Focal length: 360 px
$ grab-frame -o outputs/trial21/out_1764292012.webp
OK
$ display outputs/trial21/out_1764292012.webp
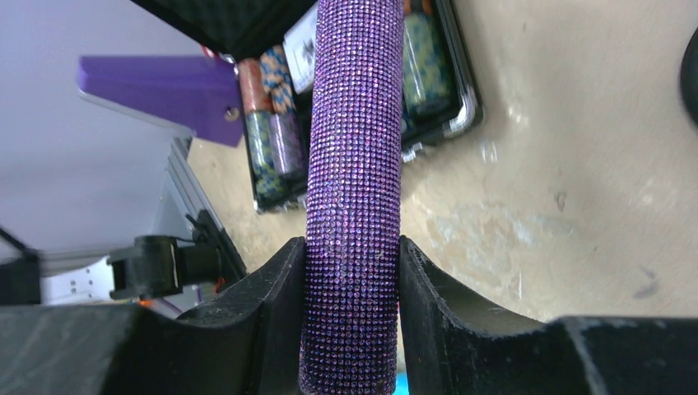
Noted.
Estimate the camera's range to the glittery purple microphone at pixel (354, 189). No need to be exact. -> 13 cm
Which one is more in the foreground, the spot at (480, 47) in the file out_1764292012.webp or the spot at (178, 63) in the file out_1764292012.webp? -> The spot at (480, 47) in the file out_1764292012.webp
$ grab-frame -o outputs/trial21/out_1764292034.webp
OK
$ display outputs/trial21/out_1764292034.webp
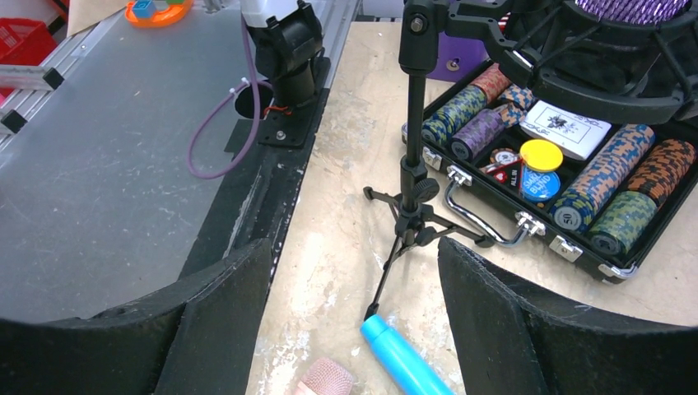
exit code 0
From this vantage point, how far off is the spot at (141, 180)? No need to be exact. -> 51 cm
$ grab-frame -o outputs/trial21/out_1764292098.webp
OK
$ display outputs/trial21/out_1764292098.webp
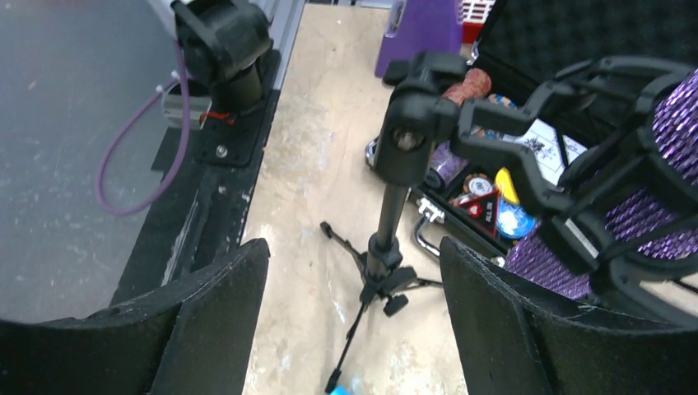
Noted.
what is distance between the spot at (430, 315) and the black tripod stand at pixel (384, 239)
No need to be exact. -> 19 cm
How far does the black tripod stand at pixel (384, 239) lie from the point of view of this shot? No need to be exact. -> 20 cm
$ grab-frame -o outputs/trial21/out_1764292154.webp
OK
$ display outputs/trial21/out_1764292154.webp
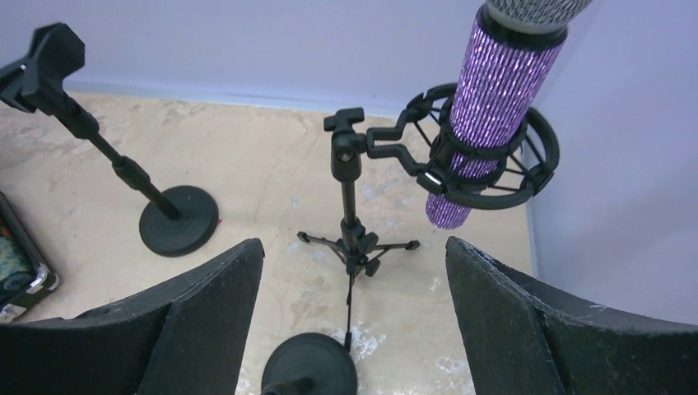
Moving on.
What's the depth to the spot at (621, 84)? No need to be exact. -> 38 cm
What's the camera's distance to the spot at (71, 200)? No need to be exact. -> 54 cm
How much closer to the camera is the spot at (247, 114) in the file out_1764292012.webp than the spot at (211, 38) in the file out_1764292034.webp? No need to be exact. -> 24 cm
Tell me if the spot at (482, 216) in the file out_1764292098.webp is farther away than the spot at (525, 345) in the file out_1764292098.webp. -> Yes
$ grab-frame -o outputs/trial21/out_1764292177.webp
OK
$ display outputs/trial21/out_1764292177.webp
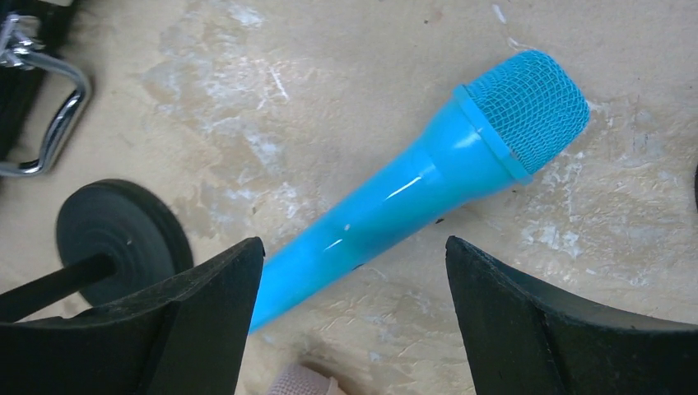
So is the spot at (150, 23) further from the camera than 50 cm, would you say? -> No
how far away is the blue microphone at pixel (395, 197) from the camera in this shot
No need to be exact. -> 16 cm
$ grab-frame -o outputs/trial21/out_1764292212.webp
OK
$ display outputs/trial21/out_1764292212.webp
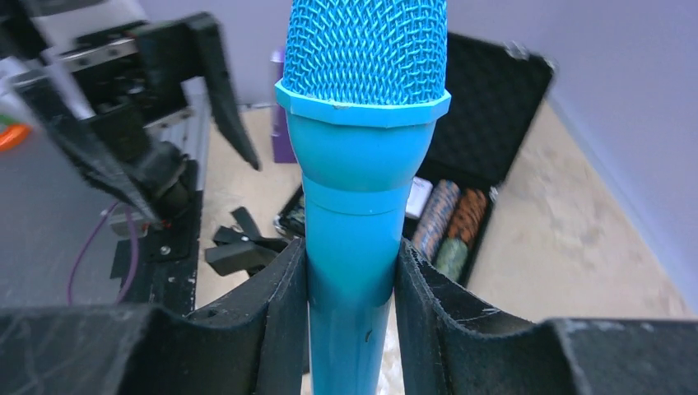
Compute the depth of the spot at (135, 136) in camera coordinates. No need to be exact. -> 29 cm
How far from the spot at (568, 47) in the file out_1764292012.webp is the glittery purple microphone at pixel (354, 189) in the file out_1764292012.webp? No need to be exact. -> 21 cm
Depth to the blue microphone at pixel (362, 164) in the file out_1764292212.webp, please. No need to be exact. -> 9 cm
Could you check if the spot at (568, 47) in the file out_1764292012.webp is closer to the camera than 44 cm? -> Yes
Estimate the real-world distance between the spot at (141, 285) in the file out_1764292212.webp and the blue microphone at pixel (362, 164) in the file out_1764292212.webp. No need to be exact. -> 56 cm
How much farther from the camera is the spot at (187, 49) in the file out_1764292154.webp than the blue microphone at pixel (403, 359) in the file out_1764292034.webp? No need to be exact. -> 26 cm
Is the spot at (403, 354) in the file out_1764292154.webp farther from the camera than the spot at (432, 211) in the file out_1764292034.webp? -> Yes
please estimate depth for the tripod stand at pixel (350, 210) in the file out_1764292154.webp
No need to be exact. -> 30 cm
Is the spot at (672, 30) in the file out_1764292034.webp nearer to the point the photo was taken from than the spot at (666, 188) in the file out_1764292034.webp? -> Yes
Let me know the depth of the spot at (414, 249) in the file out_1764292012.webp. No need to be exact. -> 13 cm
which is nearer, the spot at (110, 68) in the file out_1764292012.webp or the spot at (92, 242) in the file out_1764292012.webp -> The spot at (110, 68) in the file out_1764292012.webp
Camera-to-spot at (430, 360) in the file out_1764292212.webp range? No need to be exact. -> 7 cm
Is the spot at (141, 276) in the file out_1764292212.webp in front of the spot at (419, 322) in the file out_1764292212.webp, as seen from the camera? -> No
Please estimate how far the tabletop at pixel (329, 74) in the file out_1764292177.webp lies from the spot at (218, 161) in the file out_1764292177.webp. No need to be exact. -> 9 cm
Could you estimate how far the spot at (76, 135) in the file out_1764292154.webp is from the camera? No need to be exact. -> 33 cm
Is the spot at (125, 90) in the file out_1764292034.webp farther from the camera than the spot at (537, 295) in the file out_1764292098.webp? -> Yes
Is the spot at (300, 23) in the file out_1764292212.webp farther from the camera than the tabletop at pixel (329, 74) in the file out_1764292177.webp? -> No
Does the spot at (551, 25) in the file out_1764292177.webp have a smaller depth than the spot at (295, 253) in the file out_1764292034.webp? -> Yes
